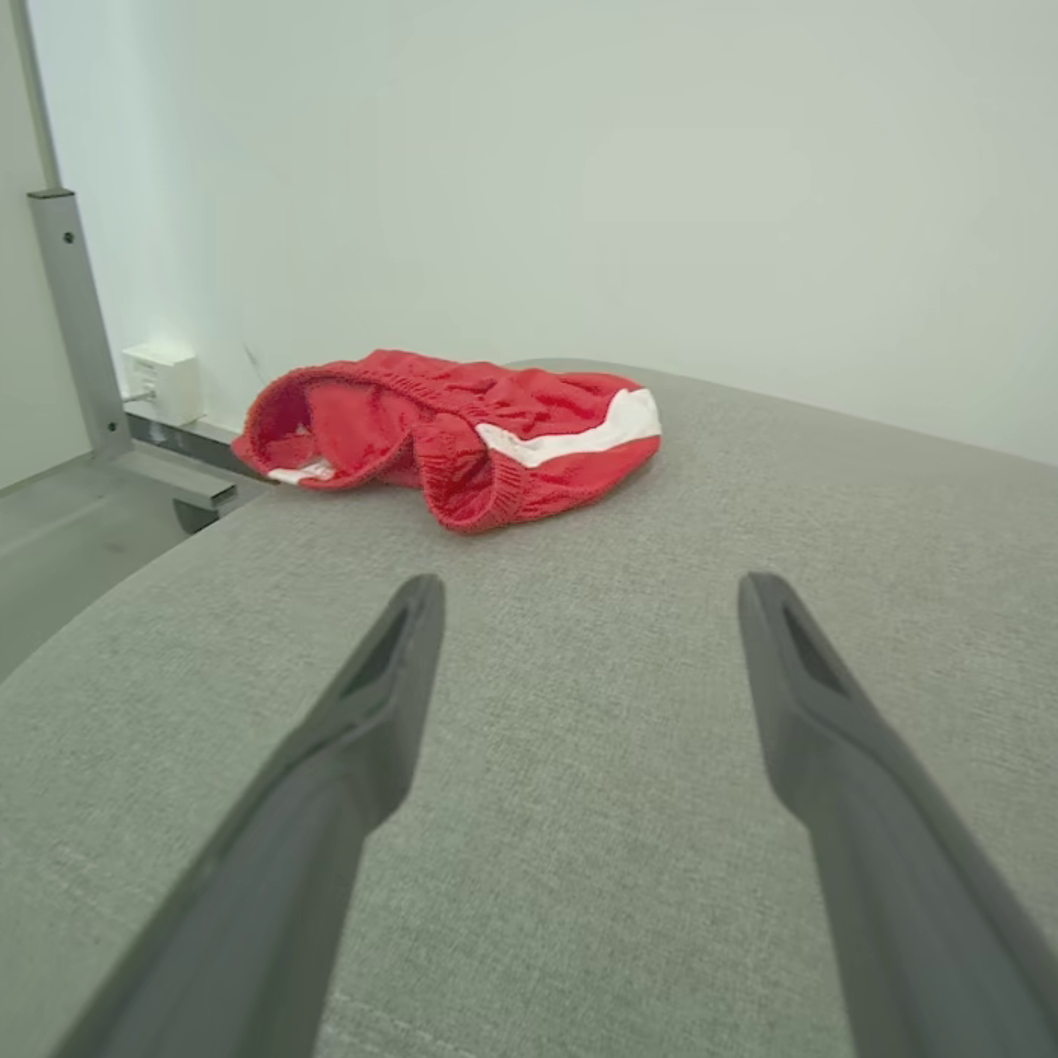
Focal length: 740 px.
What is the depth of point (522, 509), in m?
0.341
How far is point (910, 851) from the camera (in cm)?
6.6
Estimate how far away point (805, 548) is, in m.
0.343
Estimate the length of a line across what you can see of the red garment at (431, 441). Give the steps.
Real span ≈ 20.8 cm
Endpoints: (247, 421), (638, 464)
Apparent span = √((638 - 247)² + (464 - 421)²) = 393 px
